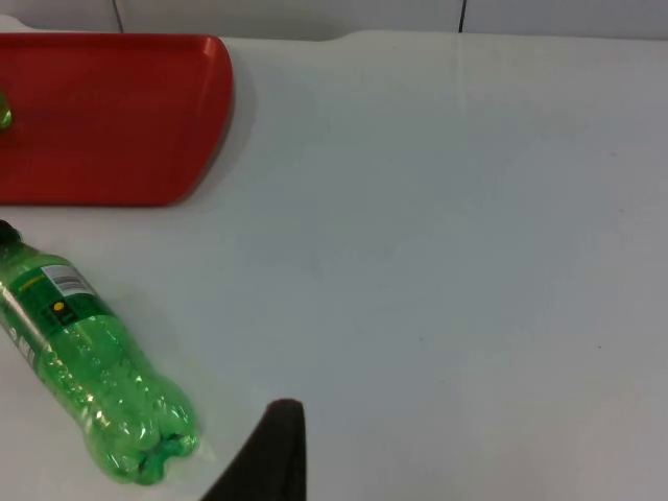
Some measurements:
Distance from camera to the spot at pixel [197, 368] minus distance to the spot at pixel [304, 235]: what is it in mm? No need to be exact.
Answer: -80 millimeters
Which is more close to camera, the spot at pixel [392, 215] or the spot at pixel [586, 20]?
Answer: the spot at pixel [392, 215]
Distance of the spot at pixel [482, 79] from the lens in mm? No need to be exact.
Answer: 661 millimeters
